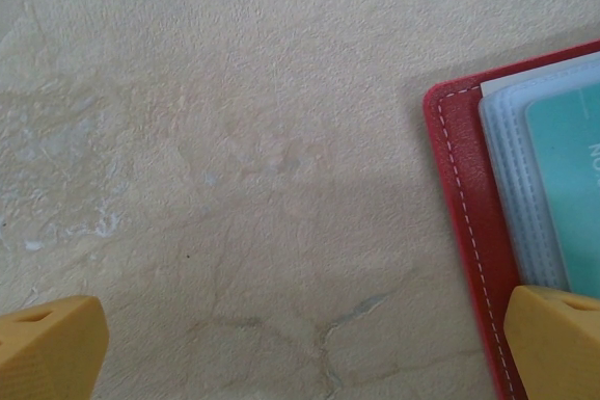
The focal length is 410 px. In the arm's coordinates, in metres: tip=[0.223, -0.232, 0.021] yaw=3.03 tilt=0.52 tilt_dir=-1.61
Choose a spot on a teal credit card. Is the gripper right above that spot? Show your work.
Teal credit card: pixel (582, 127)
Spot straight below the gripper: (302, 299)
Offset right in the picture ≈ 0.061 m
Offset up in the picture ≈ 0.041 m
Picture right, in the arm's axes = (cos(yaw), sin(yaw)) = (cos(3.03), sin(3.03)) = (-0.994, 0.111)
Picture up, in the arm's axes = (-sin(yaw), cos(yaw)) = (-0.111, -0.994)
Move = offset right * picture right + offset up * picture up = 0.061 * (-0.994, 0.111) + 0.041 * (-0.111, -0.994) = (-0.065, -0.034) m
New position = tip + move = (0.223, -0.232) + (-0.065, -0.034) = (0.158, -0.266) m
Length of the move = sqrt((-0.065)^2 + (-0.034)^2) = 0.073 m
Lined up (within 0.02 m)? 0.073 >= 0.02, so no
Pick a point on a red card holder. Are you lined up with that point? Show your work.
Red card holder: pixel (451, 103)
Spot straight below the gripper: (302, 299)
Offset right in the picture ≈ 0.036 m
Offset up in the picture ≈ 0.048 m
Picture right, in the arm's axes = (cos(yaw), sin(yaw)) = (cos(3.03), sin(3.03)) = (-0.994, 0.111)
Picture up, in the arm's axes = (-sin(yaw), cos(yaw)) = (-0.111, -0.994)
Move = offset right * picture right + offset up * picture up = 0.036 * (-0.994, 0.111) + 0.048 * (-0.111, -0.994) = (-0.041, -0.044) m
New position = tip + move = (0.223, -0.232) + (-0.041, -0.044) = (0.182, -0.276) m
Length of the move = sqrt((-0.041)^2 + (-0.044)^2) = 0.060 m
Lined up (within 0.02 m)? 0.060 >= 0.02, so no
